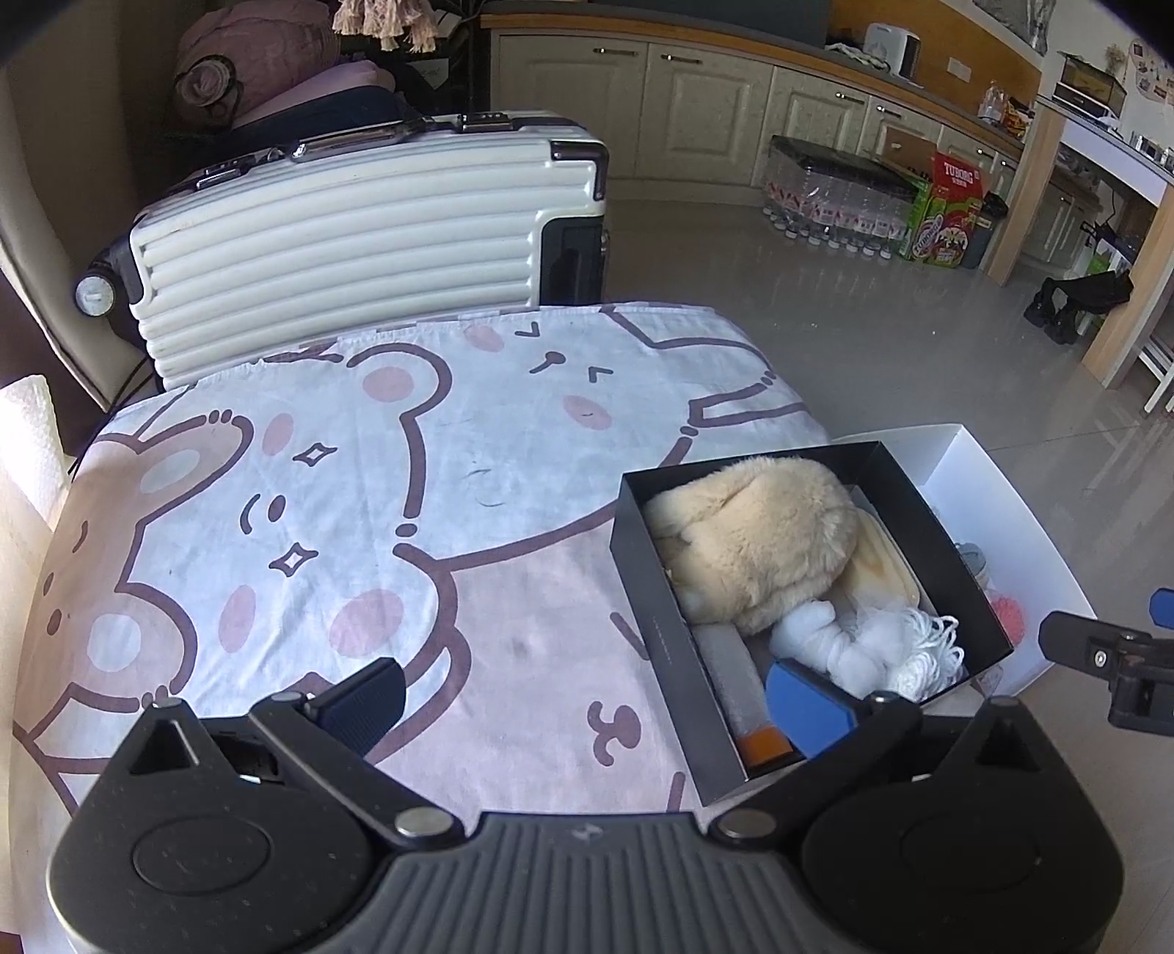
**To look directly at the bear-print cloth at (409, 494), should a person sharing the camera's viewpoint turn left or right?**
Left.

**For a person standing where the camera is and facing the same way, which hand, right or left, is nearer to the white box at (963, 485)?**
Right.

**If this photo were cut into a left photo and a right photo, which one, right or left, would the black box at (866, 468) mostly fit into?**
Right.

